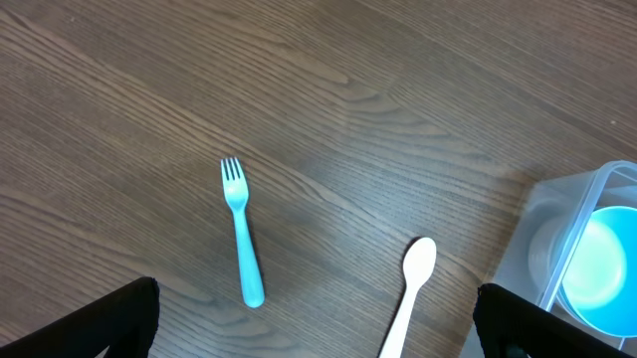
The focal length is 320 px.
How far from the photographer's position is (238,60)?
0.36m

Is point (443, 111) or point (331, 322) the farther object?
point (443, 111)

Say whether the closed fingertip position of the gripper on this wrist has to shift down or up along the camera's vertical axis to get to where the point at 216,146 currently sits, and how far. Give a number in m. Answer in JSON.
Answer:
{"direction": "up", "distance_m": 0.070}

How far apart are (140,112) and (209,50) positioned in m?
0.10

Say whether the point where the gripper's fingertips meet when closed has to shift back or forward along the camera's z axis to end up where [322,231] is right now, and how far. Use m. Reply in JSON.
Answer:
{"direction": "forward", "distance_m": 0.257}

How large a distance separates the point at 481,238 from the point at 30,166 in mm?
499

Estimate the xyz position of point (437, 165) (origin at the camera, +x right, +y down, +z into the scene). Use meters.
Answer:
(0.133, -0.016, 0.364)

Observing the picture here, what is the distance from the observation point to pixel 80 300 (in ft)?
1.10

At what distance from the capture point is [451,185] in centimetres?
36.3

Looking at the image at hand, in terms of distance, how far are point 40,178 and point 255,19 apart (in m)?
0.29

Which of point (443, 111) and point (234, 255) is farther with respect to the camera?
point (443, 111)

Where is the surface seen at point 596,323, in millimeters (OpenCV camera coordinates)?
(266, 139, 308)

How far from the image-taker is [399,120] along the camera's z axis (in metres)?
0.37

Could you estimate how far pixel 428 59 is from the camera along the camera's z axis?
0.37 metres

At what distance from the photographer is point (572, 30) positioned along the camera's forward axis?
1.263 ft

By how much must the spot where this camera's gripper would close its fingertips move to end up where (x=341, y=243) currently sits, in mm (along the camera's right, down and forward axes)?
(25, 35, 257)

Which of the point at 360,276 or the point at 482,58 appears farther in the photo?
the point at 482,58

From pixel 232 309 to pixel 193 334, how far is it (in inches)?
1.88

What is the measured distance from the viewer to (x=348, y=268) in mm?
351

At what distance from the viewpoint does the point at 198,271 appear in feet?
1.13

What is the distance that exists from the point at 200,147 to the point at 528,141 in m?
0.37

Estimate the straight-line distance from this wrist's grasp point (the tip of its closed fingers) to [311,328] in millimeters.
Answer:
279

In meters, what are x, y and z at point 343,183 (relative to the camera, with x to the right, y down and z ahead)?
(0.027, 0.004, 0.358)

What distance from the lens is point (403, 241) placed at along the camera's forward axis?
0.36 m

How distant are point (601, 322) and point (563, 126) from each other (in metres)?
0.21
